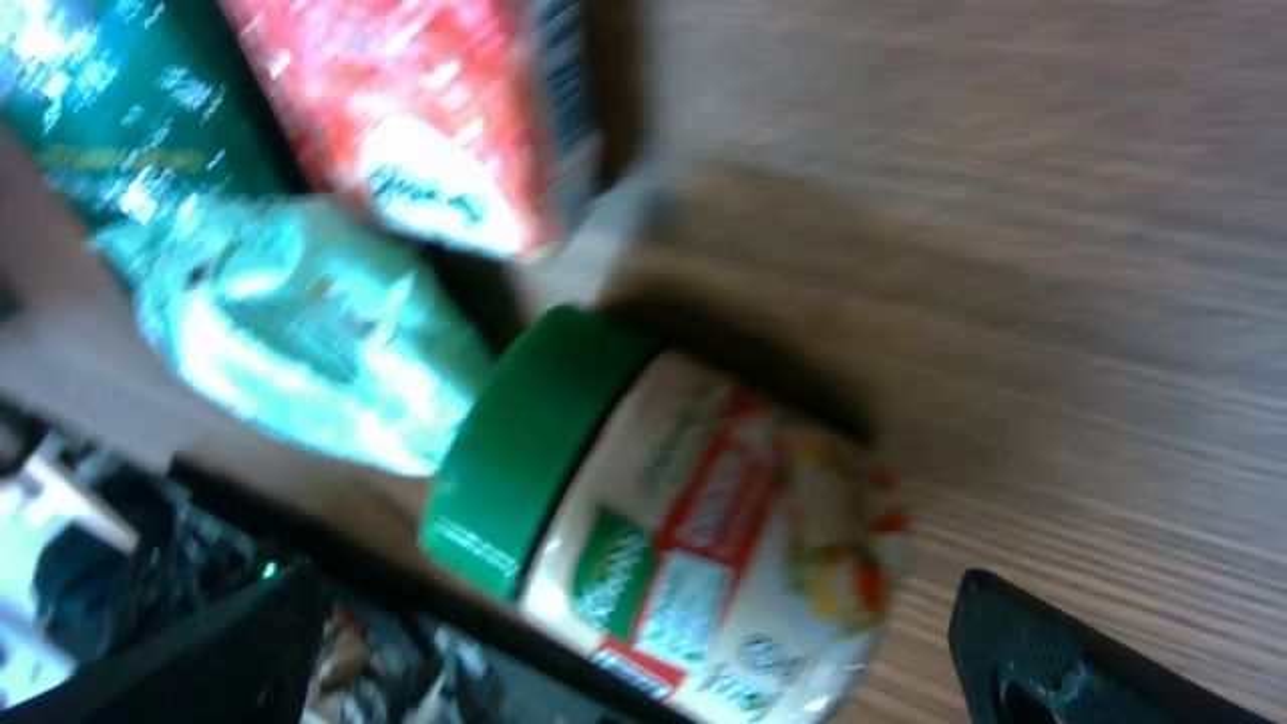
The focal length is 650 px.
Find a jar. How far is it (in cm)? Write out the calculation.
Location: (680, 523)
Endpoints: (464, 421), (877, 633)
Span in the image = sqrt((877 - 464)**2 + (633 - 421)**2) = 464 px
Physical span ~ 8.5 cm
Distance from the camera = focal length * physical span / span in the image = 650 * 8.5 / 464 = 11.9 cm
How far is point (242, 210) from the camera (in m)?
0.141
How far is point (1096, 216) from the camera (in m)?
0.099
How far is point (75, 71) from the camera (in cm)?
16.7
